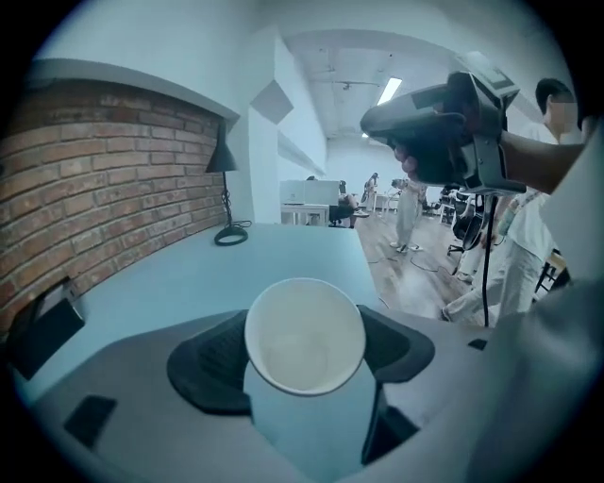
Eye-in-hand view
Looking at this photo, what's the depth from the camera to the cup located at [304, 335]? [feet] approximately 0.3 feet
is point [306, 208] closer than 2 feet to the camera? nope
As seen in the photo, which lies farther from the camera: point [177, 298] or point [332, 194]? point [332, 194]
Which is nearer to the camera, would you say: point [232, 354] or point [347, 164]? point [232, 354]
